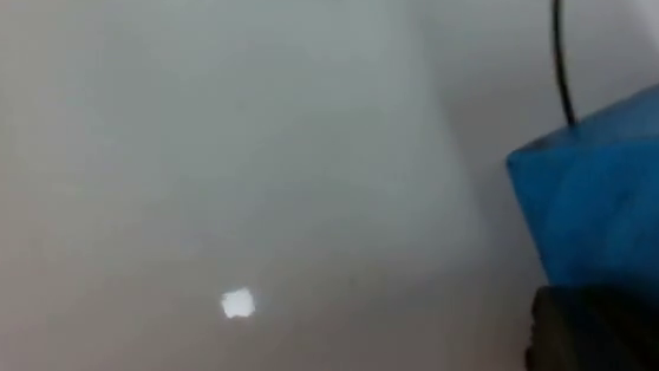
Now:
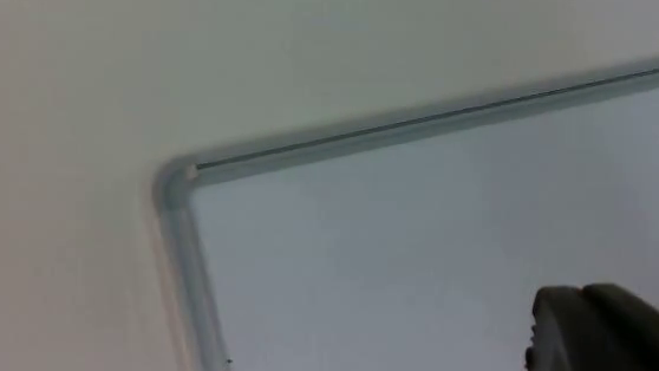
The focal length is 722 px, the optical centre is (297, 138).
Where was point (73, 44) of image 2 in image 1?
out of view
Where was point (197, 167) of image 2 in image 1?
out of view
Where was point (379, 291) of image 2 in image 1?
out of view
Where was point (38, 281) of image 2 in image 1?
out of view
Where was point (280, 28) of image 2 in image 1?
out of view
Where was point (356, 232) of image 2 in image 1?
out of view
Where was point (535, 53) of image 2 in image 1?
out of view
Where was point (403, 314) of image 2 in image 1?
out of view
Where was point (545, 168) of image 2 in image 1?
out of view
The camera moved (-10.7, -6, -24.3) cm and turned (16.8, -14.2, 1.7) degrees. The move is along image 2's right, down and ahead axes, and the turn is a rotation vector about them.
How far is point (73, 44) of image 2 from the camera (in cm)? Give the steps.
In image 1: out of view, so can't triangulate
Depth by eye ≈ 37.5 cm
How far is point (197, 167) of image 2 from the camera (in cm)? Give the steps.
In image 1: out of view, so can't triangulate
Depth by eye ≈ 35.7 cm
